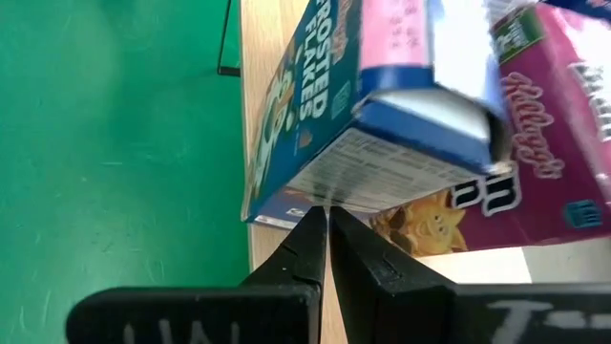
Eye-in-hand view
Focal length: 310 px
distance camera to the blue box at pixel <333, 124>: 7.1 cm
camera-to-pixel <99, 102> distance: 29.9 cm
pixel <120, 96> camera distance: 30.8 cm
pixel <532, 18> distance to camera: 9.4 cm
